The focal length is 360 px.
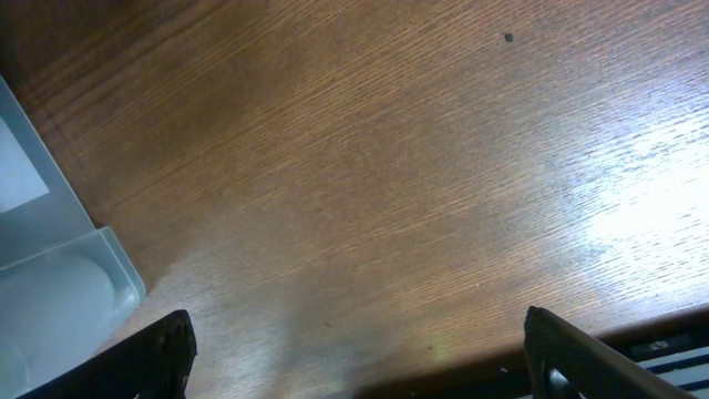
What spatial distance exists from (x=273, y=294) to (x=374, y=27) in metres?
0.21

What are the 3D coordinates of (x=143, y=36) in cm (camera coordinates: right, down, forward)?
(-13.7, -10.7, 23.4)

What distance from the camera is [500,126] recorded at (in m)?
0.22

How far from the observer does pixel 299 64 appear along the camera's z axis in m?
0.22

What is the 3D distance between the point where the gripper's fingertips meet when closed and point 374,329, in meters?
0.20

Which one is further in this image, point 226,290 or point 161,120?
point 226,290

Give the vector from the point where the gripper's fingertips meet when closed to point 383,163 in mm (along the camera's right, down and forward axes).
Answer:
(22, -58, 141)

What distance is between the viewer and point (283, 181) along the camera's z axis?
0.25m

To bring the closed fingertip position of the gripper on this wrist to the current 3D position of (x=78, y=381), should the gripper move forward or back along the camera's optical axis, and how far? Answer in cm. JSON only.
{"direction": "back", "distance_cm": 3.3}

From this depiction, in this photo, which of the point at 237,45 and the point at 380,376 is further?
the point at 380,376

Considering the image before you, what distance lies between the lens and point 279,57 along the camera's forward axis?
0.23 meters

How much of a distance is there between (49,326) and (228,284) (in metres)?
0.11

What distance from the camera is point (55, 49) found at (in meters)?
0.25

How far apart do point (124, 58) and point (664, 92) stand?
1.089 ft

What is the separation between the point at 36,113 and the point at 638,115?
1.329 feet

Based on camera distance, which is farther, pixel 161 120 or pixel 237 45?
pixel 161 120

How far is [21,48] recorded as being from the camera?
251 millimetres

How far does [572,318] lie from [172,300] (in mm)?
313

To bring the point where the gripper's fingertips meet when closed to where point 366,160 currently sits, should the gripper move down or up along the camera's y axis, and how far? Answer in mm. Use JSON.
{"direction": "up", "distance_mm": 60}

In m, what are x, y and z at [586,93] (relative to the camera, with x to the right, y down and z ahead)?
(0.135, -0.060, 0.204)

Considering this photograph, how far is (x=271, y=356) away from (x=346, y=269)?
11.2 cm

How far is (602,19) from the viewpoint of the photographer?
0.626ft

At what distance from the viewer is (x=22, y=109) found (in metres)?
0.27

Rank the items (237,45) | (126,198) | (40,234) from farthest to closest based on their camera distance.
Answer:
(40,234) > (126,198) > (237,45)

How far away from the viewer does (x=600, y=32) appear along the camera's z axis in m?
0.19

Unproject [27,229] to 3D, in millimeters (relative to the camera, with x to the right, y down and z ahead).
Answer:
(-274, 27, 301)

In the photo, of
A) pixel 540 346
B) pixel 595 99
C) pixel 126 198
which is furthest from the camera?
pixel 126 198
